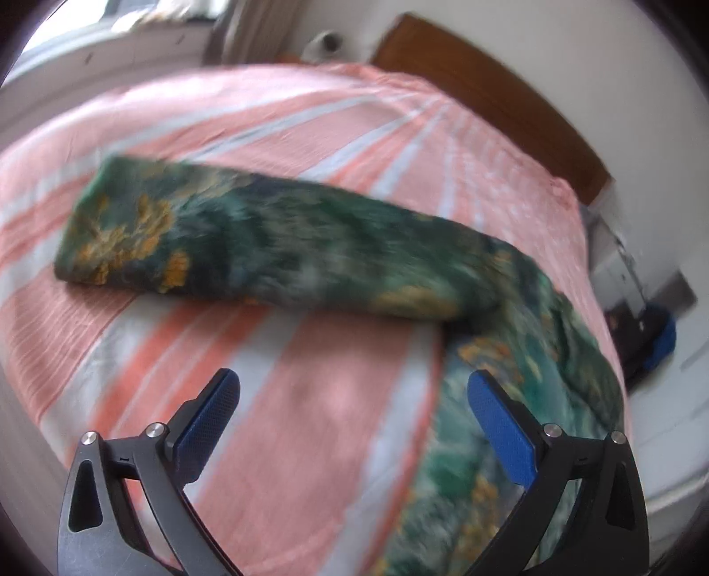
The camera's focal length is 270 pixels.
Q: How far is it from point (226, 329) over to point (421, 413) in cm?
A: about 15.1 centimetres
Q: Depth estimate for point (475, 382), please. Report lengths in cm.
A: about 10.2 centimetres
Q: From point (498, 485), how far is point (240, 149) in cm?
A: about 39.7 centimetres
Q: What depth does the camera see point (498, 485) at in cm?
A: about 14.4 centimetres
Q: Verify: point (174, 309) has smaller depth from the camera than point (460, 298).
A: yes
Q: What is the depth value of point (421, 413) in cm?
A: about 18.6 centimetres
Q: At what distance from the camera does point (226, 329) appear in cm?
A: about 15.8 centimetres
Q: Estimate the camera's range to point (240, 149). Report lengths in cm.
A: about 25.2 centimetres
